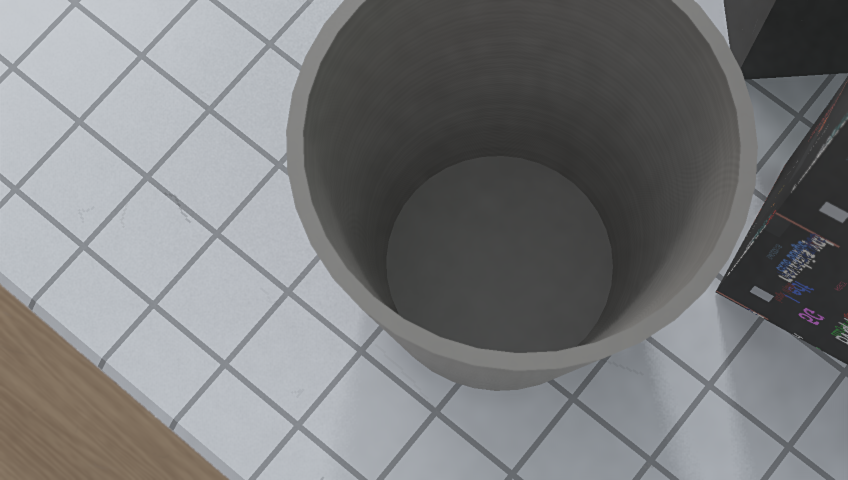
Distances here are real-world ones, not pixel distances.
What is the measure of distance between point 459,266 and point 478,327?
1.5 centimetres

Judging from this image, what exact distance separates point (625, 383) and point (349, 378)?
0.063 metres

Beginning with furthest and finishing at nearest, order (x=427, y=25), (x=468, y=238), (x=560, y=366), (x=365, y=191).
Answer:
(x=468, y=238) → (x=365, y=191) → (x=427, y=25) → (x=560, y=366)

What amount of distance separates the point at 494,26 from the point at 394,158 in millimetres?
42

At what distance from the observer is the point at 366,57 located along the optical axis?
0.280 meters

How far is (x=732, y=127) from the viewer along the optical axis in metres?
0.262

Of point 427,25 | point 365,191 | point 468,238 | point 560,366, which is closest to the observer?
point 560,366

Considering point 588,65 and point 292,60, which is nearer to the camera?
point 588,65

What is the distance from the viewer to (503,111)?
1.069 feet

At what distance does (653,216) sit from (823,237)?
0.040 meters

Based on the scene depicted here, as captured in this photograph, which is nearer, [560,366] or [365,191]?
[560,366]

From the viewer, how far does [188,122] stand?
352 millimetres

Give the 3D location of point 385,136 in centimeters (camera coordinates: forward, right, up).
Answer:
(31.0, -0.8, 2.2)

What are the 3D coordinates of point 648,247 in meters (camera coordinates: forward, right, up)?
(0.309, 0.047, -0.002)

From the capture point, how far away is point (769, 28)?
1.070ft

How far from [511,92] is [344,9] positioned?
6.3 centimetres

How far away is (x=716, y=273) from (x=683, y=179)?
1.61 inches

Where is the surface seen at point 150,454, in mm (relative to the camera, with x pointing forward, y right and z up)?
(1180, -220, -172)

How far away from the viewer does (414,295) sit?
1.101 ft

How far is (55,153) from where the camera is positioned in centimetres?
35.0

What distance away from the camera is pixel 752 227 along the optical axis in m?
0.334

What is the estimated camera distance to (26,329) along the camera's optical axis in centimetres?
120.9
